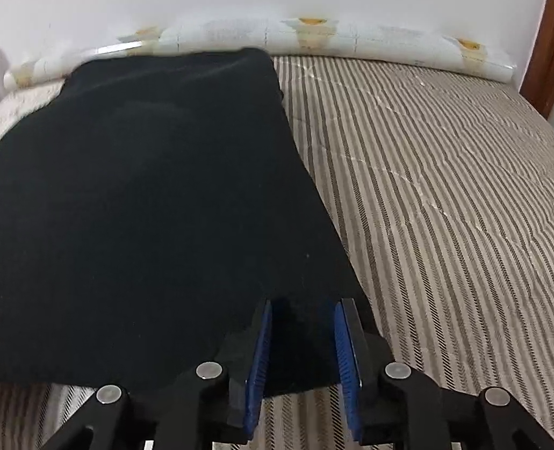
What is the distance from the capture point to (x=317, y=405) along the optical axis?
0.473ft

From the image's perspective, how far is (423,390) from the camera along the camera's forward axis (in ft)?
0.222

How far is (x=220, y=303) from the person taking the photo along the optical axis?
0.484 ft

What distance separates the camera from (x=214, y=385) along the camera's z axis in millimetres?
76

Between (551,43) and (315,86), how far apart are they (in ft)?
1.490

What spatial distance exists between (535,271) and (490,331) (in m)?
0.076

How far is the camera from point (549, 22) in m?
0.337

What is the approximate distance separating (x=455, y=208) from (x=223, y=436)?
237mm

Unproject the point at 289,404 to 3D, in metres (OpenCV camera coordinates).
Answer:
(0.005, 0.088, 0.145)

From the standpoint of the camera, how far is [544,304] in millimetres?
171

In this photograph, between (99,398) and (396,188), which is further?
(396,188)

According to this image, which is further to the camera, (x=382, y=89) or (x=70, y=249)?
(x=382, y=89)

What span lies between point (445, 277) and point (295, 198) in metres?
0.112

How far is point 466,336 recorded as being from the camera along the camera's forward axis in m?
0.164

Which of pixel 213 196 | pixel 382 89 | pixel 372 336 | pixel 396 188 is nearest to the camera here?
pixel 372 336

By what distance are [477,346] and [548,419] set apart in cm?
7.4

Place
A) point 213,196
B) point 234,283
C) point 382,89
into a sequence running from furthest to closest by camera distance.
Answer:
point 382,89, point 213,196, point 234,283

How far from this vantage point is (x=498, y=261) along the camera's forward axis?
19.9 centimetres

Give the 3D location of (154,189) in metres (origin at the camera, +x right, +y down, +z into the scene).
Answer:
(-0.073, -0.021, 0.185)

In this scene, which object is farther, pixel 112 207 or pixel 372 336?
pixel 112 207

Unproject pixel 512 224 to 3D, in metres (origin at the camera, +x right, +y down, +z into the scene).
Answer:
(0.194, 0.000, 0.221)

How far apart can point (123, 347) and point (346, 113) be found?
0.300 meters

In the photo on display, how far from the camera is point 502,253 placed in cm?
20.4
